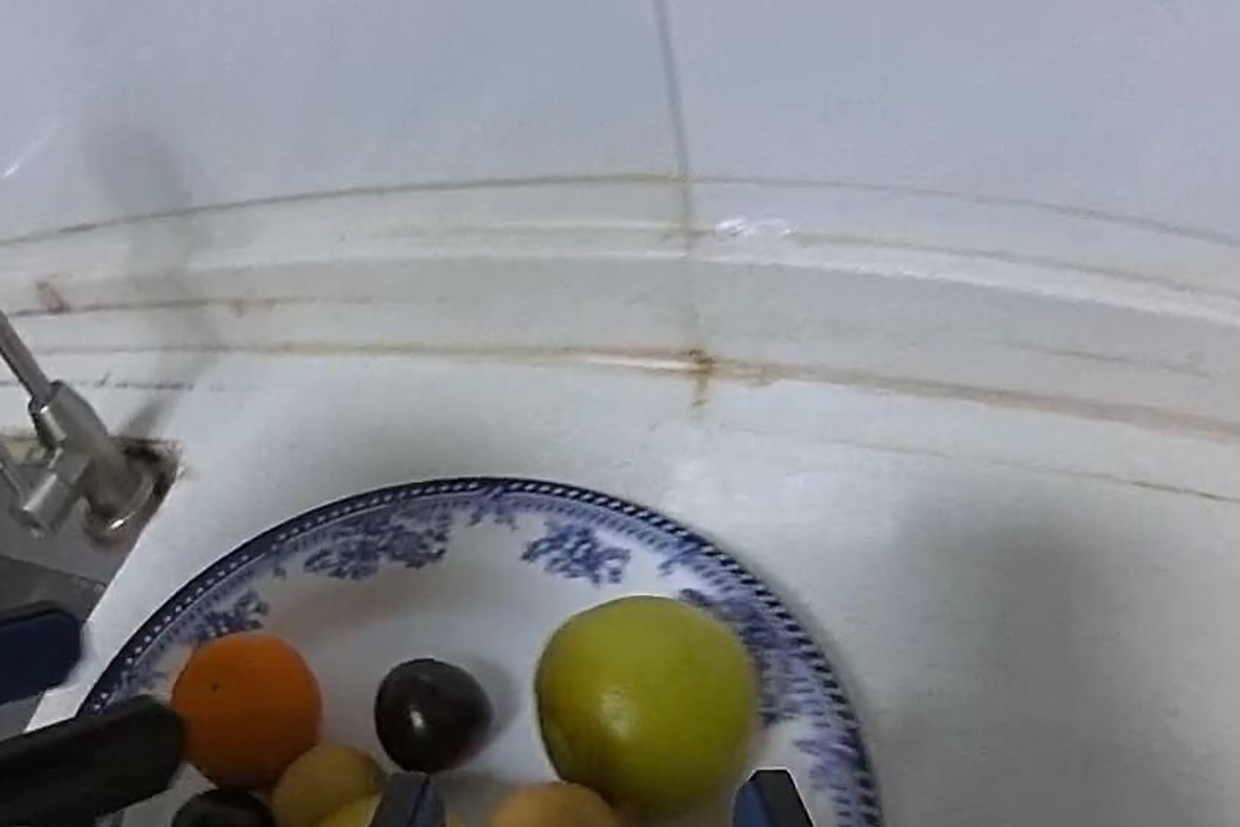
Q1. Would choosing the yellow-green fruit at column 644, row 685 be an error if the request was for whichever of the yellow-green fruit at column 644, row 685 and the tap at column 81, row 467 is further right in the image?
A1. No.

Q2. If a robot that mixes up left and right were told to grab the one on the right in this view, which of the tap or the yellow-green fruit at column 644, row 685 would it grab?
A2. The tap.

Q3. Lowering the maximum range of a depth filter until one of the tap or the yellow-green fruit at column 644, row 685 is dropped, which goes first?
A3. The tap.

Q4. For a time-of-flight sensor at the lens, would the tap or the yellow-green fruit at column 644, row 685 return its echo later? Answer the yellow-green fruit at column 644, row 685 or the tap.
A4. The tap.

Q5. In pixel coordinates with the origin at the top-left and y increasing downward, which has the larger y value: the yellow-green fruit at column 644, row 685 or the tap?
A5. The yellow-green fruit.

